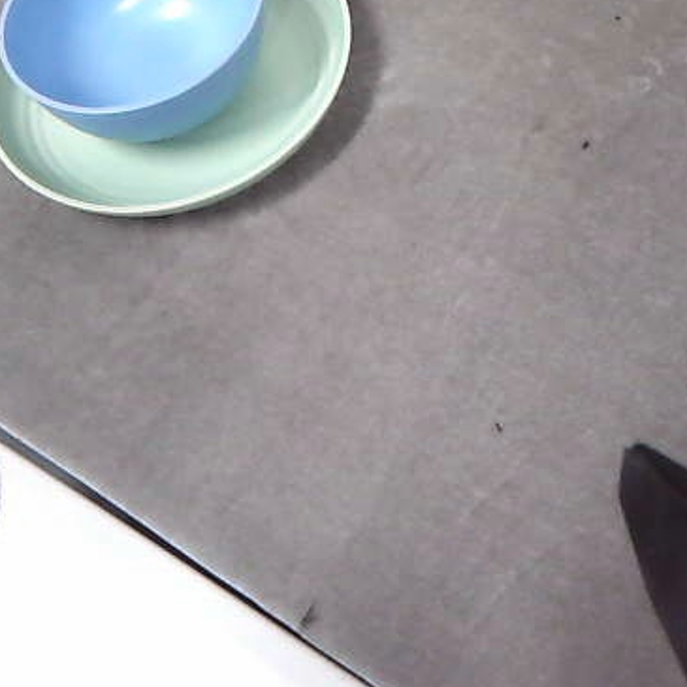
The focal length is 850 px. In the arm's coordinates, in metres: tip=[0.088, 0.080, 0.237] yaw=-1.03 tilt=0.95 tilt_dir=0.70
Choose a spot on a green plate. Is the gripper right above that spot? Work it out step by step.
Green plate: at (81, 170)
Where the gripper would land: (440, 673)
Gap right in the image ~ -0.166 m
Gap up in the image ~ 0.238 m
Image right, in the arm's axes = (cos(yaw), sin(yaw)) = (cos(-1.03), sin(-1.03)) = (0.515, -0.857)
Image up, in the arm's axes = (-sin(yaw), cos(yaw)) = (0.857, 0.515)
Move = gap right * image right + gap up * image up = -0.166 * (0.515, -0.857) + 0.238 * (0.857, 0.515) = (0.118, 0.265) m
Target = tip + move = (0.088, 0.080) + (0.118, 0.265) = (0.206, 0.345) m
Distance to move = sqrt(0.118**2 + 0.265**2) = 0.290 m
Lined up (within 0.02 m)? 0.290 >= 0.02, so no
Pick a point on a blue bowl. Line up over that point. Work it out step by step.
Blue bowl: at (132, 19)
Where the gripper would land: (440, 673)
Gap right in the image ~ -0.142 m
Gap up in the image ~ 0.329 m
Image right, in the arm's axes = (cos(yaw), sin(yaw)) = (cos(-1.03), sin(-1.03)) = (0.515, -0.857)
Image up, in the arm's axes = (-sin(yaw), cos(yaw)) = (0.857, 0.515)
Move = gap right * image right + gap up * image up = -0.142 * (0.515, -0.857) + 0.329 * (0.857, 0.515) = (0.209, 0.291) m
Target = tip + move = (0.088, 0.080) + (0.209, 0.291) = (0.297, 0.371) m
Distance to move = sqrt(0.209**2 + 0.291**2) = 0.358 m
Already lined up (within 0.02 m)? 0.358 >= 0.02, so no
